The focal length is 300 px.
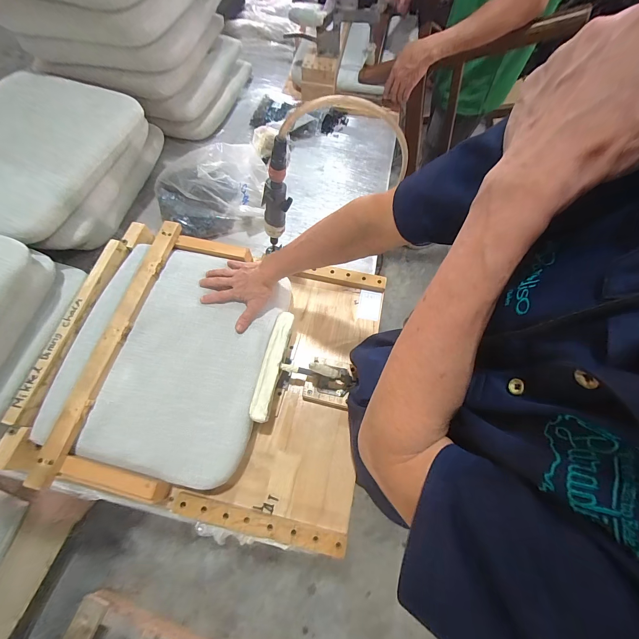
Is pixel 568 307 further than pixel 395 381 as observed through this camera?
No

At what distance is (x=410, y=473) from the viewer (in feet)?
0.725

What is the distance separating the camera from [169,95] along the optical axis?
0.804 meters

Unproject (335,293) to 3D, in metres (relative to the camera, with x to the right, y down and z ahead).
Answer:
(0.037, -0.060, 0.701)

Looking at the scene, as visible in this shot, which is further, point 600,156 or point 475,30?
point 475,30

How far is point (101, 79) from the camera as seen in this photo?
79.2cm

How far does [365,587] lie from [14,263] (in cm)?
138.6

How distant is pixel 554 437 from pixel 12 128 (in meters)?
1.087

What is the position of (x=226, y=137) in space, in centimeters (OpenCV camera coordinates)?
(-28.2, -54.8, 90.7)

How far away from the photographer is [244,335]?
0.586 metres

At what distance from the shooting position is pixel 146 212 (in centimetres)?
81.8

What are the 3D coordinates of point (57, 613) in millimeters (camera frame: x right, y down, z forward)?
(-843, 946, 967)

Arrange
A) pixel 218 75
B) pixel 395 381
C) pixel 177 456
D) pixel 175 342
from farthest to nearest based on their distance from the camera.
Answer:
pixel 218 75, pixel 175 342, pixel 177 456, pixel 395 381

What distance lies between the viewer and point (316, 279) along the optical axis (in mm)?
709

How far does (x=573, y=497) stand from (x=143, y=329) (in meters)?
0.645

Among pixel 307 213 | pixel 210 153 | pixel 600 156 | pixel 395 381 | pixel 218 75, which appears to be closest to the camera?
pixel 600 156

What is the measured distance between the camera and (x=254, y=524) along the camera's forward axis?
0.504m

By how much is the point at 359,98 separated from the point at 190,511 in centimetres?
112.4

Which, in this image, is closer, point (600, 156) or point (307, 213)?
point (600, 156)

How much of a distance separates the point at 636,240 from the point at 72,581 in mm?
1574

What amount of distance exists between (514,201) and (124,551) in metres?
1.501

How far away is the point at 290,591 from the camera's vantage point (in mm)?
1030

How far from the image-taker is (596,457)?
150 mm
